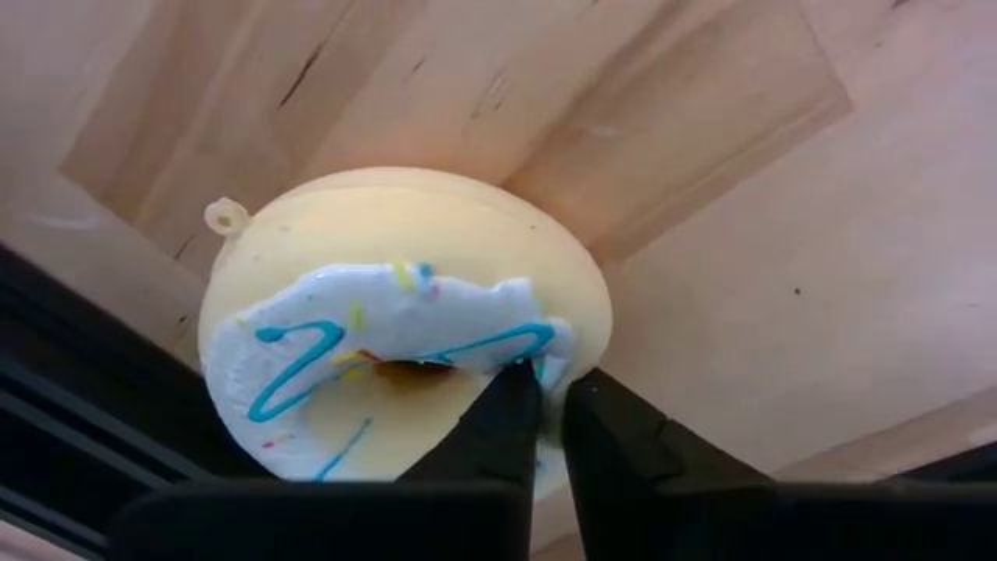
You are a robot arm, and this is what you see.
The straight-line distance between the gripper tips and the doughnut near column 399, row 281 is 47 millimetres.
